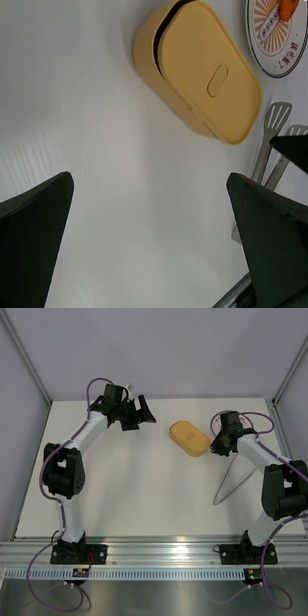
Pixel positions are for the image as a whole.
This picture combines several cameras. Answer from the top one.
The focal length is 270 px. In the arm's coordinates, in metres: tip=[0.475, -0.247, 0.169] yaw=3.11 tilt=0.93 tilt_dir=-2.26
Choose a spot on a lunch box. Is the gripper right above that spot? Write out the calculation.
Lunch box: at (199, 79)
Spot straight below the gripper: (54, 141)
Error right in the picture ≈ 0.150 m
Error up in the picture ≈ 0.064 m
Picture right, in the arm's axes = (cos(yaw), sin(yaw)) = (cos(3.11), sin(3.11)) = (-1.000, 0.032)
Picture up, in the arm's axes = (-sin(yaw), cos(yaw)) = (-0.032, -1.000)
Move = error right × picture right + error up × picture up = 0.150 × (-1.000, 0.032) + 0.064 × (-0.032, -1.000) = (-0.152, -0.059) m
Goal = tip + move = (0.475, -0.247) + (-0.152, -0.059) = (0.323, -0.306) m
Length of the move = √((-0.152)² + (-0.059)²) = 0.163 m
Lined up (within 0.02 m)? 0.163 ≥ 0.02, so no
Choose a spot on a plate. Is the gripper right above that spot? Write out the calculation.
Plate: at (272, 38)
Spot straight below the gripper: (54, 141)
Error right in the picture ≈ 0.373 m
Error up in the picture ≈ 0.146 m
Picture right, in the arm's axes = (cos(yaw), sin(yaw)) = (cos(3.11), sin(3.11)) = (-1.000, 0.032)
Picture up, in the arm's axes = (-sin(yaw), cos(yaw)) = (-0.032, -1.000)
Move = error right × picture right + error up × picture up = 0.373 × (-1.000, 0.032) + 0.146 × (-0.032, -1.000) = (-0.378, -0.134) m
Goal = tip + move = (0.475, -0.247) + (-0.378, -0.134) = (0.097, -0.381) m
Length of the move = √((-0.378)² + (-0.134)²) = 0.401 m
Lined up (within 0.02 m)? 0.401 ≥ 0.02, so no
